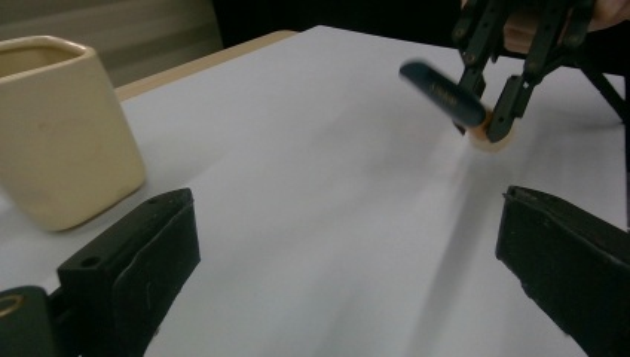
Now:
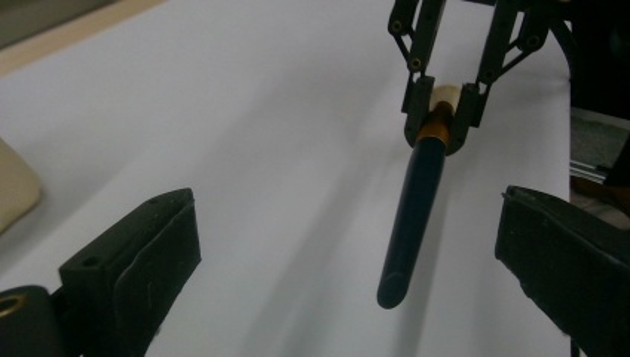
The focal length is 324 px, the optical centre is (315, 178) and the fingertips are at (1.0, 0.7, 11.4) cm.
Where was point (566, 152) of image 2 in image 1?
[623, 184]
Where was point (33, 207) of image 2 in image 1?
[138, 189]
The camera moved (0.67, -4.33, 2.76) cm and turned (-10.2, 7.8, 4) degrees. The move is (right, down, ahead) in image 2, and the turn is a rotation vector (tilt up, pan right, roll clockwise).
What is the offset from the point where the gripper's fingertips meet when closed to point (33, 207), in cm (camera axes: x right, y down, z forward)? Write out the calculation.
Match in image 1: (138, 189)
Lens distortion: small
With the camera's turn undone = (138, 189) rotated by (10.2, -7.8, -4) degrees = (73, 145)
Shift in y = 145 - 207 = -62 px
Pixels from centre = 145 - 178 = -33 px
Depth = (focal length · move down - pixels from centre · move ahead) / shift = (324 · (-4.33) - (-33) · 2.76) / (-62) = (-1402.92 - (-91.08)) / (-62) = -1311.84 / (-62) = 21.2 cm
Right of the camera ≈ -18.7 cm
Down from the camera ≈ 1.9 cm
Offset = (right, down, depth) - fingertips = (-18.7, 1.9, 21.2) - (1.0, 0.7, 11.4) = (-19.7, 1.2, 9.8) cm
Between the fingers? no
